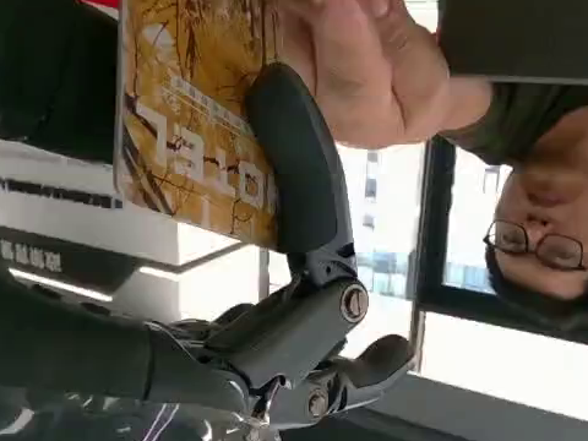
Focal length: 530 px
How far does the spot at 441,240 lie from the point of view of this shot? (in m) 3.42
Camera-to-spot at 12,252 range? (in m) 3.65
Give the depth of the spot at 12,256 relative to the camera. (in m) 3.65
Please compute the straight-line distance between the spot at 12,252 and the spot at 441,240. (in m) 2.87
